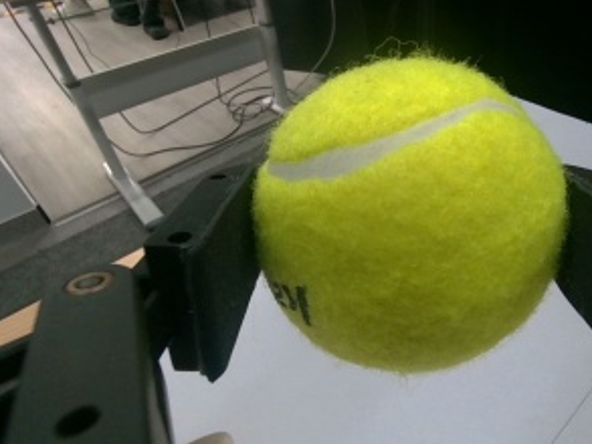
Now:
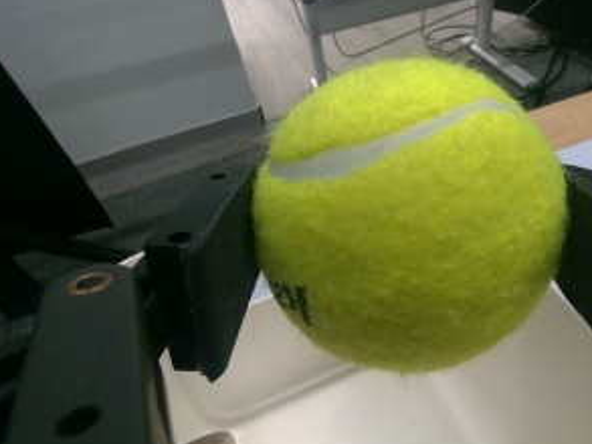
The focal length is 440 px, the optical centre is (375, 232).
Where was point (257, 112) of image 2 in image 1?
[36, 212]
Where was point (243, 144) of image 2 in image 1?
[23, 252]
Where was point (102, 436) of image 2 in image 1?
on the gripper
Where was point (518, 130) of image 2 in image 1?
moved
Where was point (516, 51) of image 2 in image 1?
hidden
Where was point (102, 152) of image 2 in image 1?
out of view
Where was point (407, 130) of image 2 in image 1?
moved
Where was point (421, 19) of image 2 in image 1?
[216, 86]
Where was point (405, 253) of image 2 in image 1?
moved
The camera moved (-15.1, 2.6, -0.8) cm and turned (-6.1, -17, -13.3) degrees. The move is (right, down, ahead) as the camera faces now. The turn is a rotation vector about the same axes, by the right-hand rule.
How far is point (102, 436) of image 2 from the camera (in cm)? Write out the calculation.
Match in image 1: it moves with the camera, so can't triangulate
Depth ≈ 4.8 cm
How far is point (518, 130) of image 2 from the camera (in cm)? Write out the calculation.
Match in image 1: it moved, so can't triangulate
Depth ≈ 8.8 cm
